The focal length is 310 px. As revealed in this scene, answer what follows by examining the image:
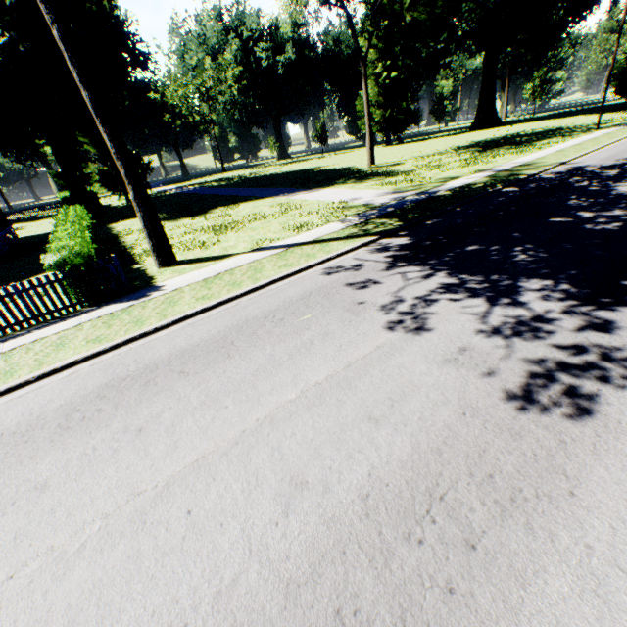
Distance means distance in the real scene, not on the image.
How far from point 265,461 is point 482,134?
55453 millimetres

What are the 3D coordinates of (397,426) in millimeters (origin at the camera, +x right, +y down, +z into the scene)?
(1093, 1476, 4090)

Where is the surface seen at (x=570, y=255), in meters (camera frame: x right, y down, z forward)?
(6.24, -1.41, 7.60)

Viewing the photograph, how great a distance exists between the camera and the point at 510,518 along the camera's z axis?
9.78ft

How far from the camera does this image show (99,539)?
344cm

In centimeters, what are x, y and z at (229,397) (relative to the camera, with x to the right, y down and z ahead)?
(-137, 137, 512)

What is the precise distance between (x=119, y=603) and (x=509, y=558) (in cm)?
354

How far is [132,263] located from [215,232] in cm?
424

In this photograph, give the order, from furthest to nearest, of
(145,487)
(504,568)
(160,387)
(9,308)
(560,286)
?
1. (9,308)
2. (560,286)
3. (160,387)
4. (145,487)
5. (504,568)

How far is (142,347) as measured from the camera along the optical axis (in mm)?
7062

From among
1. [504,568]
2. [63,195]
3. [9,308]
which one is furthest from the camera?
[63,195]

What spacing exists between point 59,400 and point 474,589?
689cm

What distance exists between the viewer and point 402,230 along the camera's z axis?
37.8 feet

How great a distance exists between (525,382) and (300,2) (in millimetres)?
33738

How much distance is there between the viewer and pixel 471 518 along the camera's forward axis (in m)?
3.03

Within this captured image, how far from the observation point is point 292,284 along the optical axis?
880 cm

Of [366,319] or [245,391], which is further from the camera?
[366,319]

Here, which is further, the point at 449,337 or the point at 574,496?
the point at 449,337

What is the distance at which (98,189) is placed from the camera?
39.2m

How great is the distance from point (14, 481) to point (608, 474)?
7266 millimetres

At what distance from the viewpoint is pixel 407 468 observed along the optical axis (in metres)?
3.57

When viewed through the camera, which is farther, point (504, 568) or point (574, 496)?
point (574, 496)

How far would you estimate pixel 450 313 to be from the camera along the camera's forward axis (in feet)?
20.5
